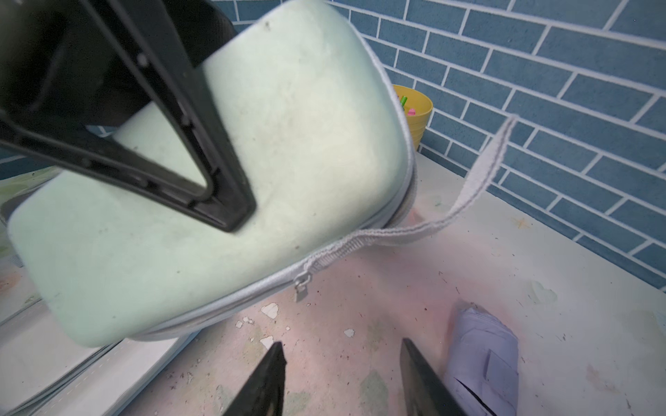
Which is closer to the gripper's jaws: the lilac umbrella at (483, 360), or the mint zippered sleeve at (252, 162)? mint zippered sleeve
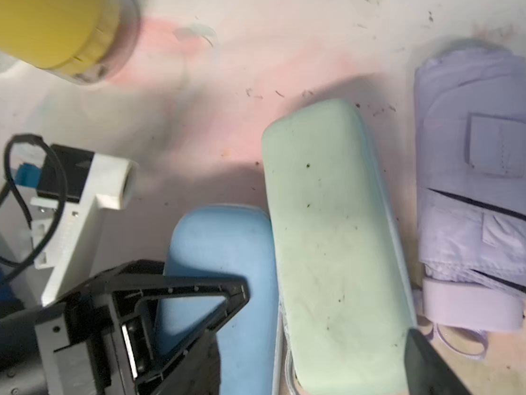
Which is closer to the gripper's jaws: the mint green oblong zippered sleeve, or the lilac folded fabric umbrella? mint green oblong zippered sleeve
